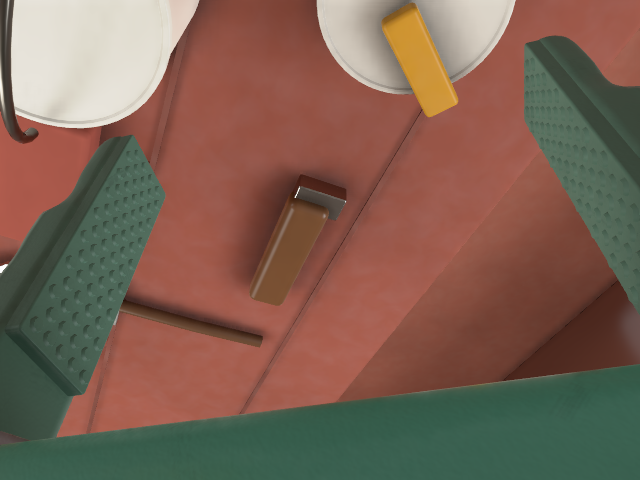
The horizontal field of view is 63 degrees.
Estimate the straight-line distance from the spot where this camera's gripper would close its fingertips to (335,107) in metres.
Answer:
0.530

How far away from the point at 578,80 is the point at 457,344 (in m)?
2.157

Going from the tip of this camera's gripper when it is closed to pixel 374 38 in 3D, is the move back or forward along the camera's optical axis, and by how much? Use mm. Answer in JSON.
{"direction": "forward", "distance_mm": 366}

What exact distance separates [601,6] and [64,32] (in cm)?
54.2

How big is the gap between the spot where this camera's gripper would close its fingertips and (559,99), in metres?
0.059

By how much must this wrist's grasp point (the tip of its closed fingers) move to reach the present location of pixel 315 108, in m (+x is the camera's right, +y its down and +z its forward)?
(-0.007, -0.135, 0.513)

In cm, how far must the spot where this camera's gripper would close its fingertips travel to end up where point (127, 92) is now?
37.6

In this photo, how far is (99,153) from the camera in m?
0.139

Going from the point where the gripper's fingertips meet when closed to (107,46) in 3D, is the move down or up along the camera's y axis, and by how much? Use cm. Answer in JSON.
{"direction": "up", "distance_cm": 13.1}

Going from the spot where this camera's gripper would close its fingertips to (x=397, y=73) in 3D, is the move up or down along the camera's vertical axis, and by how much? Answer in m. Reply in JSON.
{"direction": "up", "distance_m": 0.139}

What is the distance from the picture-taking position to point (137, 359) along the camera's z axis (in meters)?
1.016

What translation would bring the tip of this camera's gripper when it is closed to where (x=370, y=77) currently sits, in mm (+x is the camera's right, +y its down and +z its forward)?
(50, -136, 393)

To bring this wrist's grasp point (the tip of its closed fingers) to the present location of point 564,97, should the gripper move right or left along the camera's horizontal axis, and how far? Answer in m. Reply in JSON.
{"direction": "right", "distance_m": 0.048}

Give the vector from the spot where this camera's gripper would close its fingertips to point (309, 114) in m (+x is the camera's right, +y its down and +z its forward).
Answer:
(-0.015, -0.128, 0.519)

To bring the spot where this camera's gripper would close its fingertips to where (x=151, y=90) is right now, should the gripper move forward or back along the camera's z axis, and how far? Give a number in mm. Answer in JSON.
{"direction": "forward", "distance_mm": 315}

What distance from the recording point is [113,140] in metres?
0.143

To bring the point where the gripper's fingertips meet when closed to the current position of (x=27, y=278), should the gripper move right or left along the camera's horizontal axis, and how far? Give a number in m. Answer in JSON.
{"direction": "left", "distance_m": 0.059}

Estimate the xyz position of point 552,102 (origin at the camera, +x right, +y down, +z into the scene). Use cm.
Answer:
(5.1, -3.0, 11.4)

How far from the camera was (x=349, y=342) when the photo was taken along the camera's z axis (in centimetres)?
96.7

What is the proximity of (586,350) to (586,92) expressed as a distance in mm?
2079
